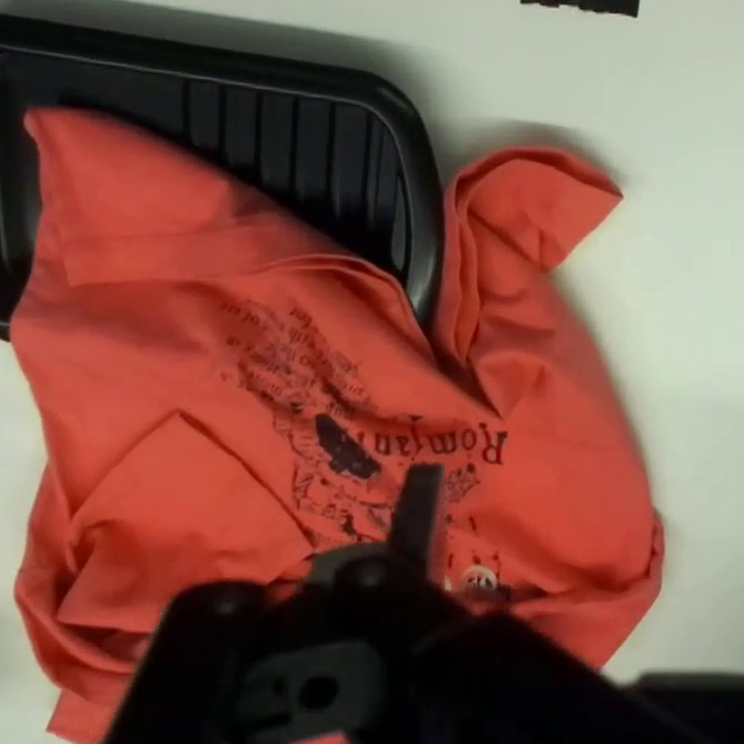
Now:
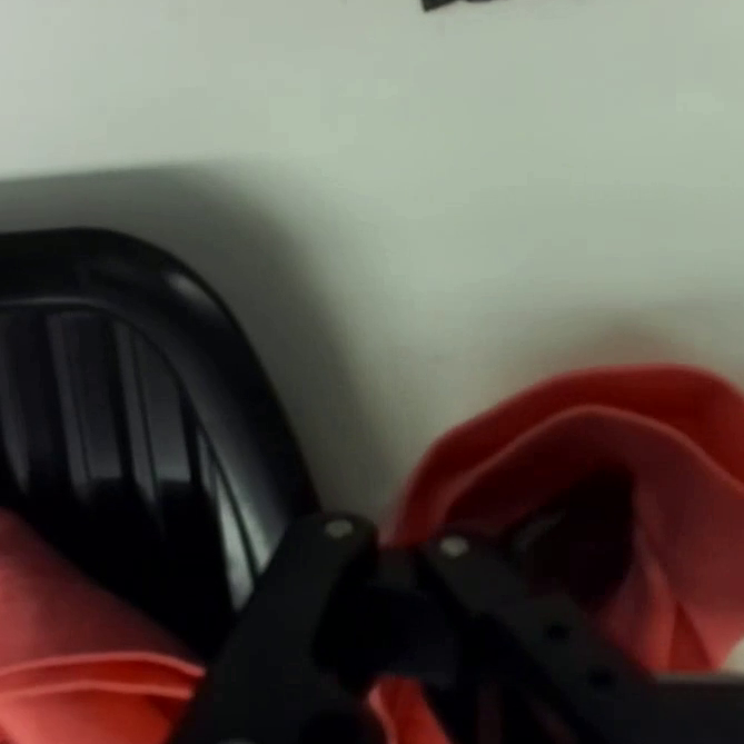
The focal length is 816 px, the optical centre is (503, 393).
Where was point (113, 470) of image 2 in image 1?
[321, 183]
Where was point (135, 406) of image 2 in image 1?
[340, 153]
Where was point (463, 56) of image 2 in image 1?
[534, 30]
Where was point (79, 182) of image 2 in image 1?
[336, 39]
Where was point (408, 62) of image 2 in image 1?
[510, 26]
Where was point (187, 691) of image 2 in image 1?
[374, 279]
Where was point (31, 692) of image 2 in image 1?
[303, 268]
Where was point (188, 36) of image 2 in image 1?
out of view
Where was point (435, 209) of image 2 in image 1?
[507, 93]
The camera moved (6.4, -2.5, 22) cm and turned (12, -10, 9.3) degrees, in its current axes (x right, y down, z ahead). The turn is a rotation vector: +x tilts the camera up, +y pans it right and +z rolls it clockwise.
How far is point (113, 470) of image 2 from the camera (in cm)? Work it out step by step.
Match in image 1: (321, 183)
Lens distortion: small
Without the rotation = (321, 183) rotated by (-12, 10, -9.3) degrees = (453, 380)
Shift in x = 453 − 113 = 340 px
Pixels from centre = 453 − 503 = -50 px
Depth = (focal length × move right − pixels from centre × move ahead) ÷ shift = (816 × 6.4 − (-50) × 22) ÷ 340 = (5222.4 − (-1100)) ÷ 340 = 6322.4 ÷ 340 = 18.6 cm
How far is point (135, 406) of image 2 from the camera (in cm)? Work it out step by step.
Match in image 1: (340, 153)
Lens distortion: small
Without the rotation = (340, 153) rotated by (-12, 10, -9.3) degrees = (467, 349)
Shift in x = 467 − 135 = 332 px
Pixels from centre = 467 − 503 = -36 px
Depth = (focal length × move right − pixels from centre × move ahead) ÷ shift = (816 × 6.4 − (-36) × 22) ÷ 332 = (5222.4 − (-792)) ÷ 332 = 6014.4 ÷ 332 = 18.1 cm
